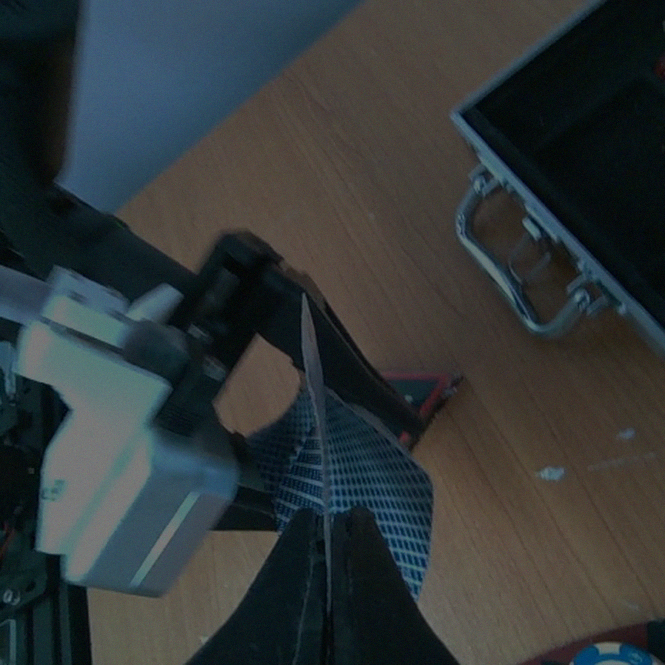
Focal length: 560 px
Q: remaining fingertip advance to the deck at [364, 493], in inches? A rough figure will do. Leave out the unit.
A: 2
